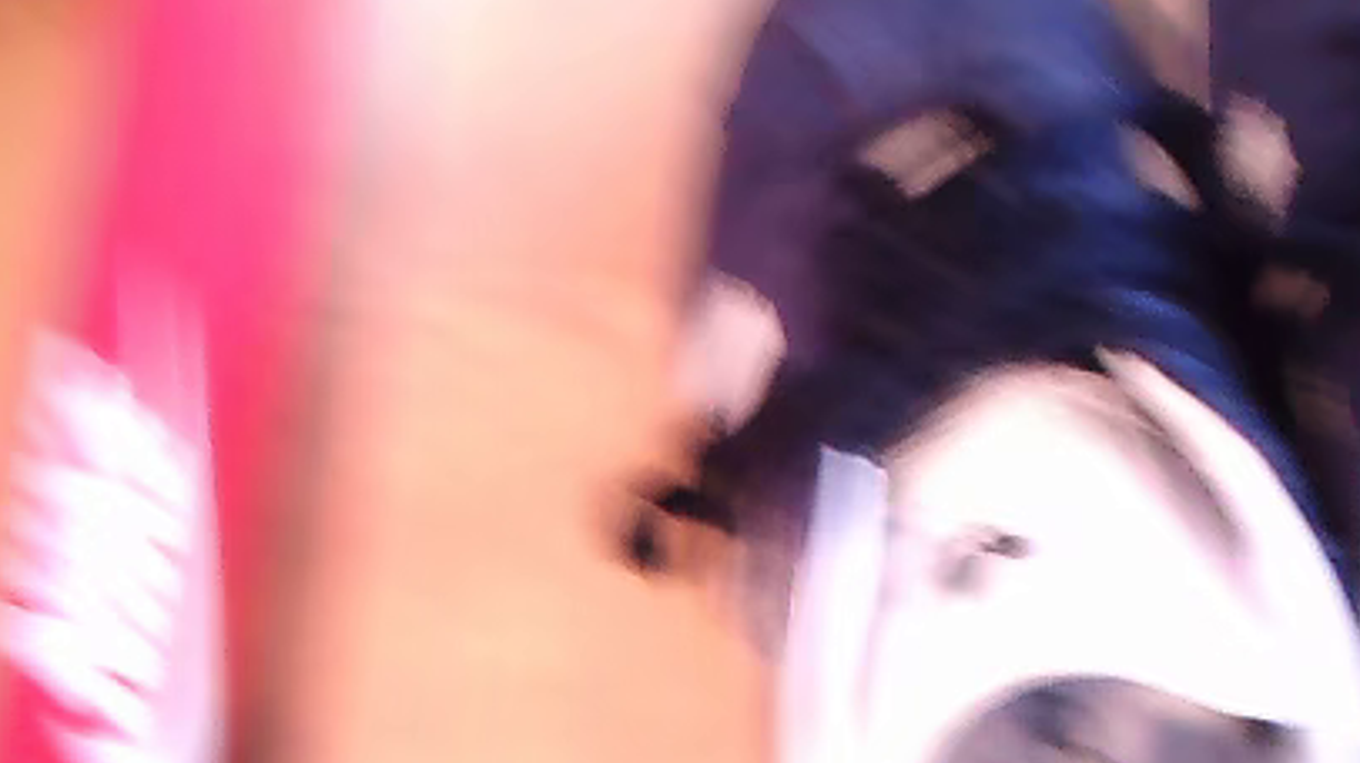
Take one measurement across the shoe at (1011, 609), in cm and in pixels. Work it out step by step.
True size ≈ 7.9 cm
Endpoints: (782, 678), (1312, 519)
Size in the image = √((1312 - 782)² + (678 - 519)²) = 553 px
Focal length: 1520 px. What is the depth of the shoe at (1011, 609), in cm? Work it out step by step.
Depth = focal length × true size / size in the image = 1520 × 7.9 / 553 = 21.7 cm
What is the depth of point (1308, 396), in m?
0.217
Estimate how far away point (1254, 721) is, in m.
0.205
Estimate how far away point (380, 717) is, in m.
0.345
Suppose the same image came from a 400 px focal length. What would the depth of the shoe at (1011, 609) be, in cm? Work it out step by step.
Depth = focal length × true size / size in the image = 400 × 7.9 / 553 = 5.7 cm
